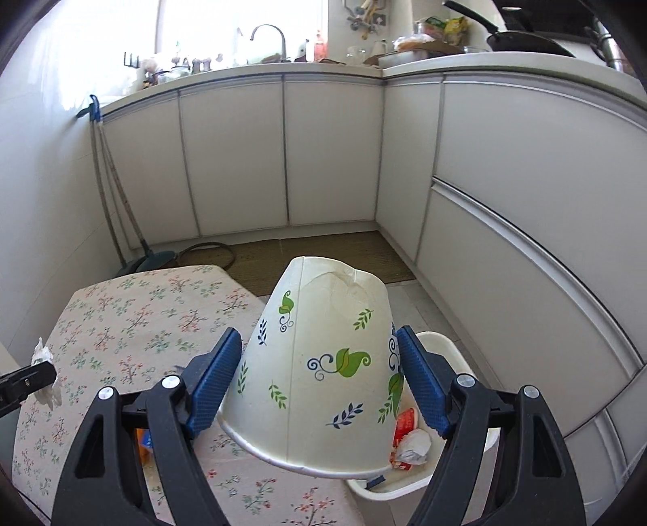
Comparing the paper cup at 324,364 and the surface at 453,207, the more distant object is the surface at 453,207.
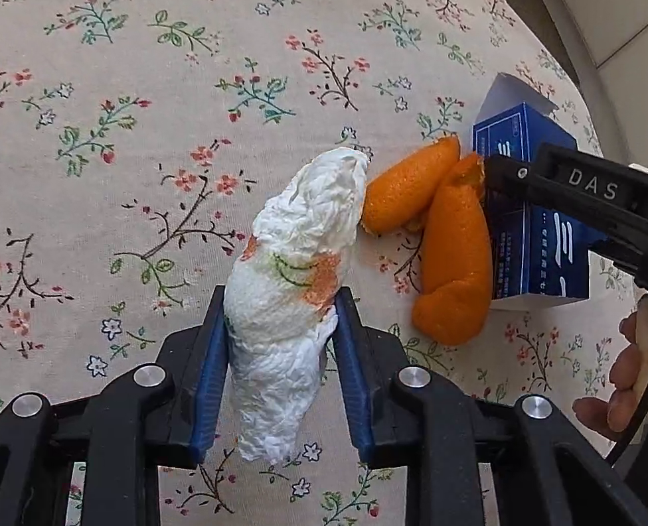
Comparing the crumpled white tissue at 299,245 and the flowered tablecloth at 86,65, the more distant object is the flowered tablecloth.
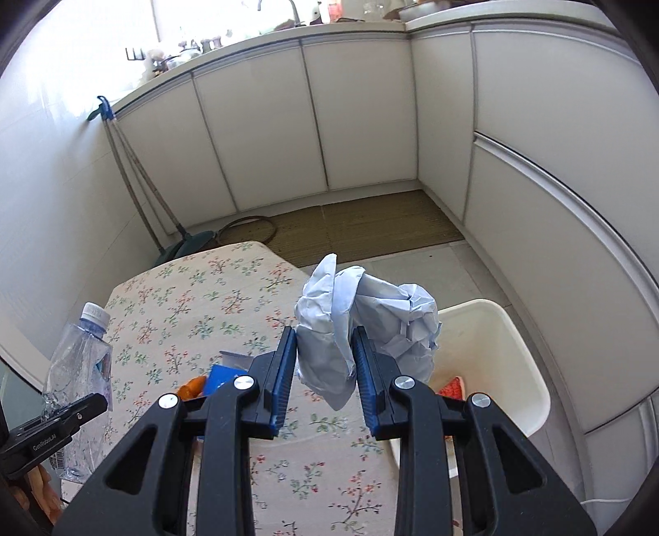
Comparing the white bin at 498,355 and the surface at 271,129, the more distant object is the surface at 271,129.
